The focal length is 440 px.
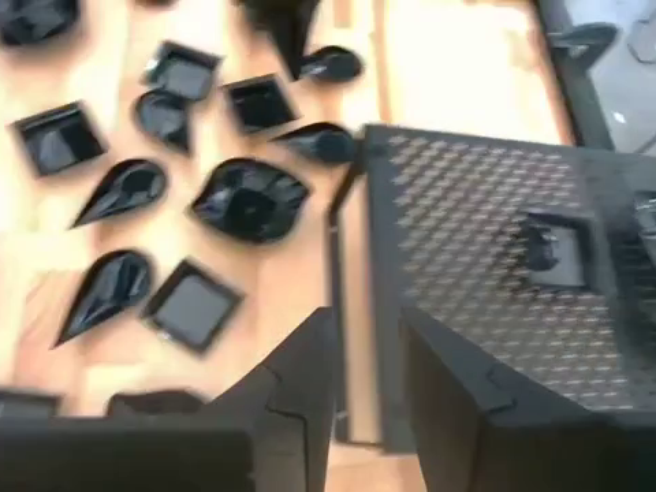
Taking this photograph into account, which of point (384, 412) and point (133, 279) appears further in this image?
point (133, 279)

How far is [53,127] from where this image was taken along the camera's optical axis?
39.9 centimetres

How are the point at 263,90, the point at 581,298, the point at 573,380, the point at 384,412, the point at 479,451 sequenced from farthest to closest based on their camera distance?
the point at 263,90
the point at 581,298
the point at 573,380
the point at 384,412
the point at 479,451

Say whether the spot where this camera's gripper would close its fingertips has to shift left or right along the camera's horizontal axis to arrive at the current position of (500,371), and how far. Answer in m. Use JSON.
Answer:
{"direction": "right", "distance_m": 0.017}

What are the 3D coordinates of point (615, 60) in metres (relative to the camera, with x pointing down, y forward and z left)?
(-0.808, 1.924, -1.255)

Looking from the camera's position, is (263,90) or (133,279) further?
(263,90)

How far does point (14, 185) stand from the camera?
0.384 meters

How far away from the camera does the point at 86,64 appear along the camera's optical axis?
1.449ft

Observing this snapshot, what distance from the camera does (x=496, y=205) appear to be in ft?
1.024

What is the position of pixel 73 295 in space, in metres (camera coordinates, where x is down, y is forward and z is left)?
(0.041, 0.361, 0.209)

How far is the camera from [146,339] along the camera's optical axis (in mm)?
360

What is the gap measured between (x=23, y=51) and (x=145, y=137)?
0.495 feet

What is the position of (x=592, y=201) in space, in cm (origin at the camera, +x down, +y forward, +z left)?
(-3.3, 33.3, -20.0)

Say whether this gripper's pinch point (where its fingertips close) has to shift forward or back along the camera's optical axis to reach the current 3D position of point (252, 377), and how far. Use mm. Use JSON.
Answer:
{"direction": "back", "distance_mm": 41}

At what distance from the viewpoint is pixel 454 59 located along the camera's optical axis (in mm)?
551

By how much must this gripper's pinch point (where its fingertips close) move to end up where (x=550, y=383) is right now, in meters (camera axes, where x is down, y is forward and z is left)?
(0.065, 0.162, -0.126)

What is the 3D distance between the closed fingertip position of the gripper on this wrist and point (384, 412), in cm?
15.7

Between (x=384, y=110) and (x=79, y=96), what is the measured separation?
0.312m

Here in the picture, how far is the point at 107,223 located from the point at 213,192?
3.81 inches

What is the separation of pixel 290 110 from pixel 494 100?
0.842ft

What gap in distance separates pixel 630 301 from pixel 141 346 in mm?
369

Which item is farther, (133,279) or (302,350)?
(133,279)

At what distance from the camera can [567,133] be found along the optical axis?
545mm

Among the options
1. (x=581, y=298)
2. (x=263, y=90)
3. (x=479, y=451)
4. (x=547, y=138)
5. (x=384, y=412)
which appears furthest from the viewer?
(x=547, y=138)

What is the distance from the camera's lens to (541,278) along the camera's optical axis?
0.979 ft

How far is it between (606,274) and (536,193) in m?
0.074

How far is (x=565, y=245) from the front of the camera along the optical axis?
312mm
